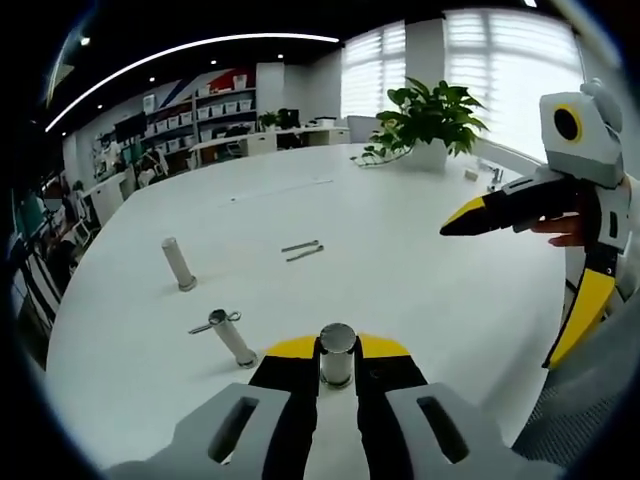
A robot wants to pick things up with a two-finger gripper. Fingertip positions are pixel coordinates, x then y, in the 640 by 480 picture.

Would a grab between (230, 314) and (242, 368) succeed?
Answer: Yes

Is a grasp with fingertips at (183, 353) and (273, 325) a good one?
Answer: Yes

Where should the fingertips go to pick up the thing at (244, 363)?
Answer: [[230, 312], [236, 373]]

